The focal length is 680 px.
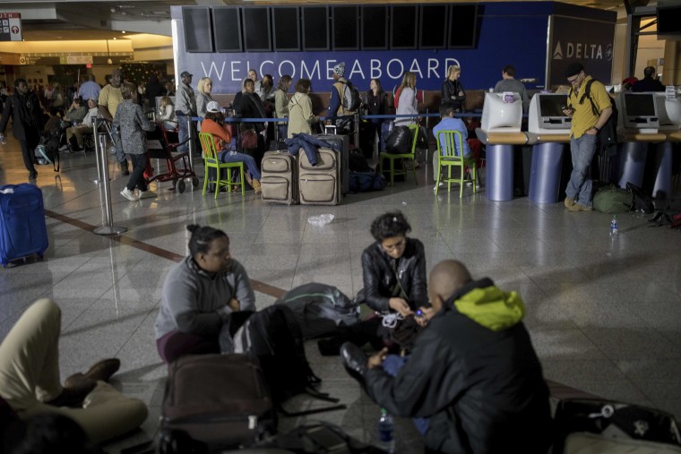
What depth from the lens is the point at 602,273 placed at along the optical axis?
19.8 ft

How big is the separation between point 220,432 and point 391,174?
26.4 feet

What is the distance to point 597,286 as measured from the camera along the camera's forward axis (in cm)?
570

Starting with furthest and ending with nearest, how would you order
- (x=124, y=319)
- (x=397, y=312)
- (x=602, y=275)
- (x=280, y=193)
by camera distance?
(x=280, y=193) → (x=602, y=275) → (x=124, y=319) → (x=397, y=312)

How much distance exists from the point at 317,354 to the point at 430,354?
6.02 ft

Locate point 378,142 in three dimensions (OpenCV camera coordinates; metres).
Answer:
(0.81, -1.78, 14.34)

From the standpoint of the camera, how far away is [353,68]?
16.0 meters

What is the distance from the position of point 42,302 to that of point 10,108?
33.8ft

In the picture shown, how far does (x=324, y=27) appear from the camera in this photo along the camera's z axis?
15.5m

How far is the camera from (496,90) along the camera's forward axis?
484 inches

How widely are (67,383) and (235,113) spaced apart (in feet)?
26.3

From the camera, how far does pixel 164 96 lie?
1647 centimetres

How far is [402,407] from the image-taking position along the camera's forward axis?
108 inches

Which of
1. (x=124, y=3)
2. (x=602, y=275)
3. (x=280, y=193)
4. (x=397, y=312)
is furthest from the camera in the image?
(x=124, y=3)

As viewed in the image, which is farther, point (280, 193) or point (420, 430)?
point (280, 193)

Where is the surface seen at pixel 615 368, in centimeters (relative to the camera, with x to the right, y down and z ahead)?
(166, 86, 411)

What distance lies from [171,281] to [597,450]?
7.54ft

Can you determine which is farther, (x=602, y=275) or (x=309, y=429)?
(x=602, y=275)

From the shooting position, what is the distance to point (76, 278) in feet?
19.9

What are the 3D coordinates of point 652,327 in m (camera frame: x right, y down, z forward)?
(2.20, 0.71, 4.77)

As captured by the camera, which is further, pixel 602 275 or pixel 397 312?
pixel 602 275

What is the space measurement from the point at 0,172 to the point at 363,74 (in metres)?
8.10

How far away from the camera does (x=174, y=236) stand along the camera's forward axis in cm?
760
